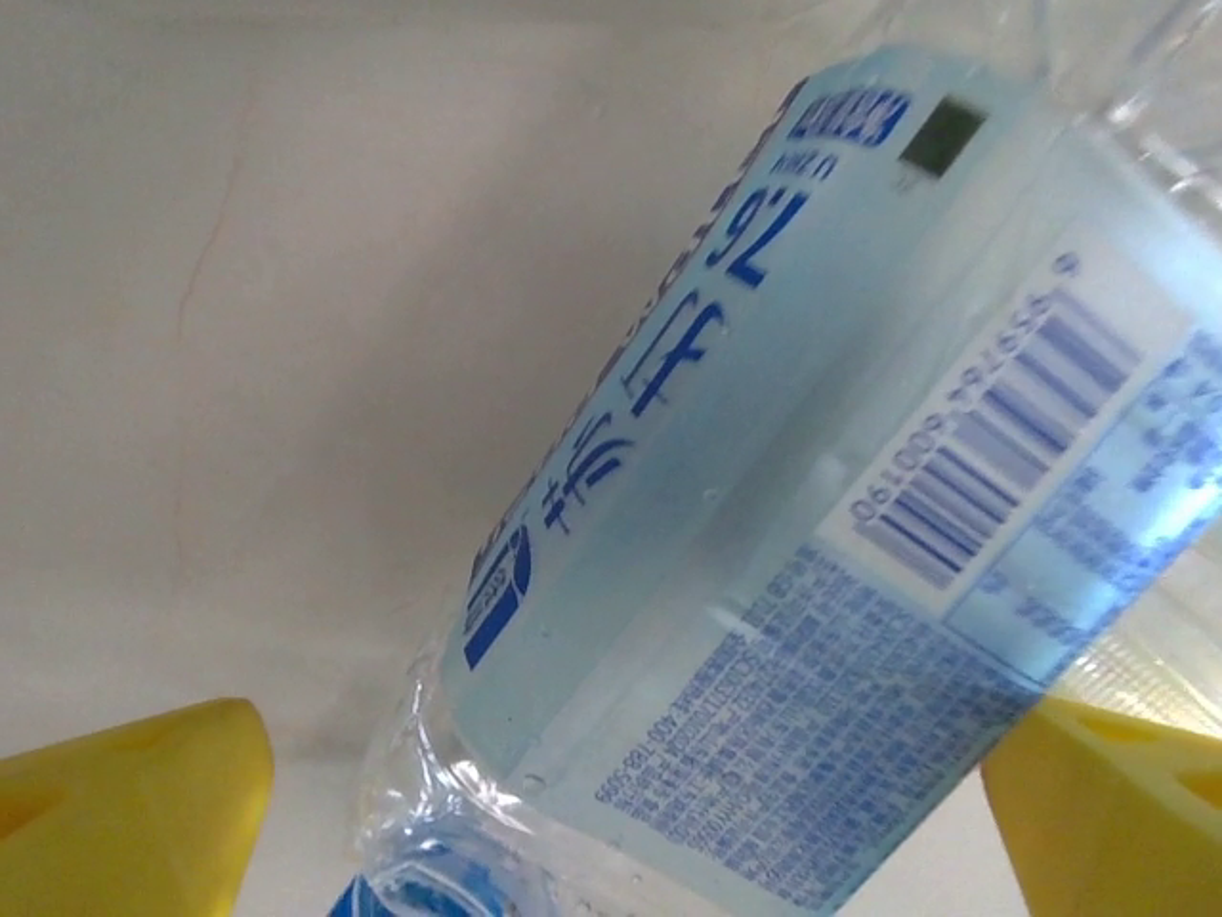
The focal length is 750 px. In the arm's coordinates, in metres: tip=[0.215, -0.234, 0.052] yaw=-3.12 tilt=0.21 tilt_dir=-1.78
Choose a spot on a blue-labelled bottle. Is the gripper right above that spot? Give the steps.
Blue-labelled bottle: pixel (898, 440)
Where the gripper would land: (624, 736)
Offset right in the image ~ 0.022 m
Offset up in the image ~ 0.042 m
Image right, in the arm's axes = (cos(yaw), sin(yaw)) = (cos(-3.12), sin(-3.12)) = (-1.000, -0.022)
Image up, in the arm's axes = (-sin(yaw), cos(yaw)) = (0.022, -1.000)
Move = offset right * image right + offset up * image up = 0.022 * (-1.000, -0.022) + 0.042 * (0.022, -1.000) = (-0.021, -0.042) m
Goal = tip + move = (0.215, -0.234) + (-0.021, -0.042) = (0.194, -0.276) m
Length of the move = sqrt((-0.021)**2 + (-0.042)**2) = 0.047 m
Lined up (within 0.02 m)? 0.047 >= 0.02, so no
